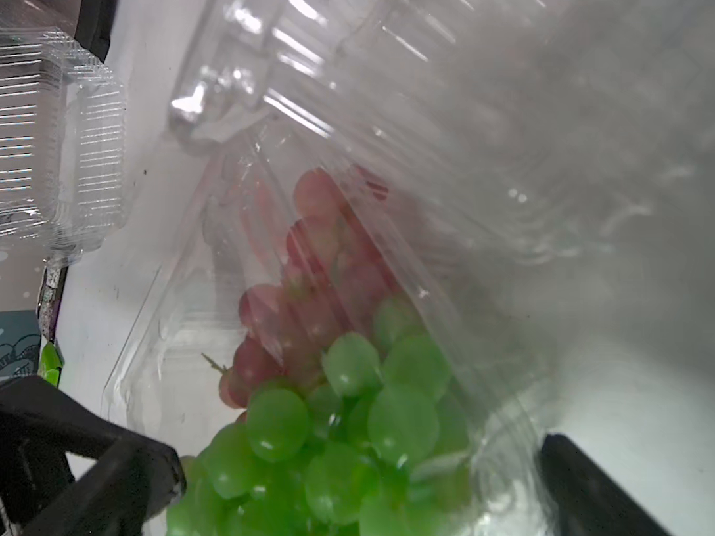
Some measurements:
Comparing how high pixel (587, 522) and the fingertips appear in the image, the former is lower.
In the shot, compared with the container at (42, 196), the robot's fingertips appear lower.
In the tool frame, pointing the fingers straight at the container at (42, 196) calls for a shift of 0.23m left and 0.05m down.
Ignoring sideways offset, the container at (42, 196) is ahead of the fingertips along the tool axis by 0.24m.
